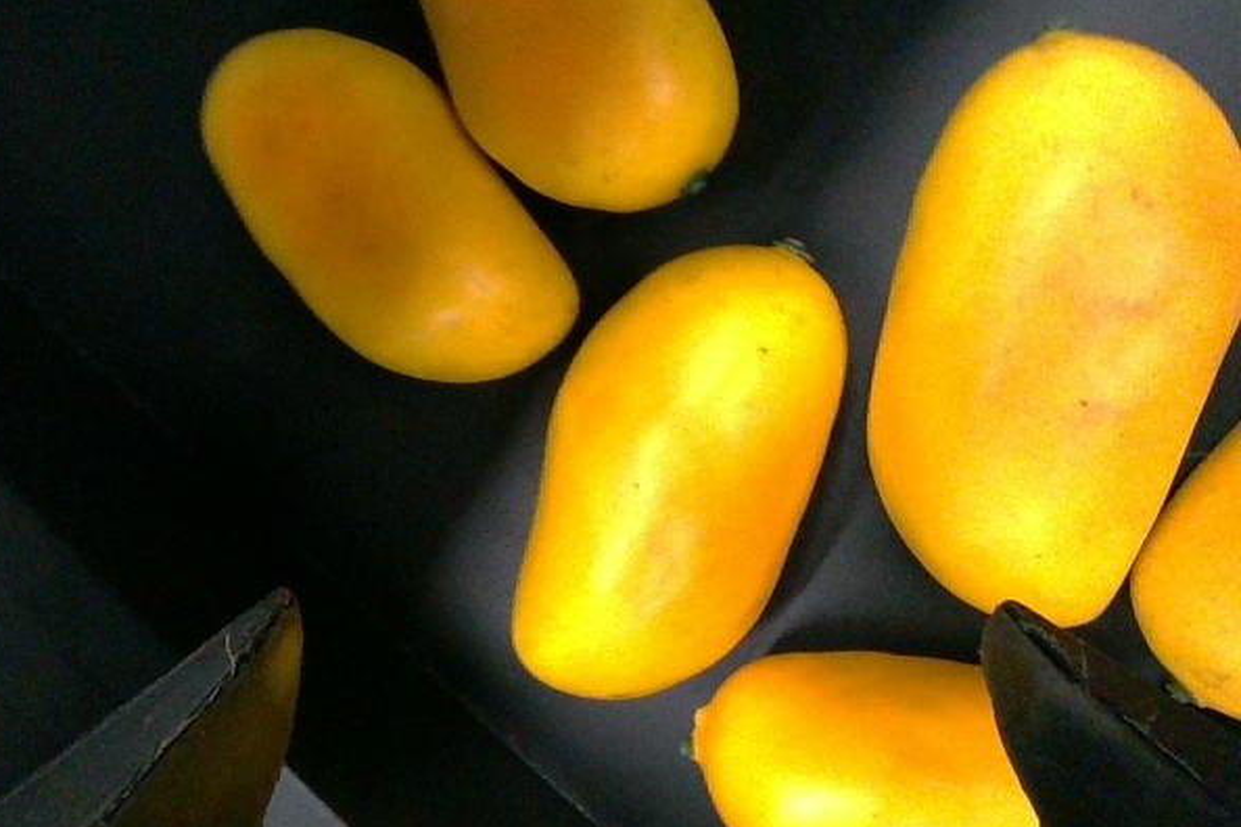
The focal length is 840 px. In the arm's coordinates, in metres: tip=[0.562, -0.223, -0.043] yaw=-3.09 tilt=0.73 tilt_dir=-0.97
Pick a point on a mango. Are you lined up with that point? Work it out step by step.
Mango: at (682, 468)
Where the gripper would land, going straight down: (807, 567)
Error right in the picture ≈ -0.018 m
Error up in the picture ≈ 0.023 m
Picture right, in the arm's axes = (cos(yaw), sin(yaw)) = (cos(-3.09), sin(-3.09)) = (-0.999, -0.052)
Picture up, in the arm's axes = (-sin(yaw), cos(yaw)) = (0.052, -0.999)
Move = error right * picture right + error up * picture up = -0.018 * (-0.999, -0.052) + 0.023 * (0.052, -0.999) = (0.019, -0.022) m
Goal = tip + move = (0.562, -0.223) + (0.019, -0.022) = (0.581, -0.245) m
Distance to move = sqrt(0.019^2 + (-0.022)^2) = 0.029 m
Lined up (within 0.02 m)? 0.029 >= 0.02, so no
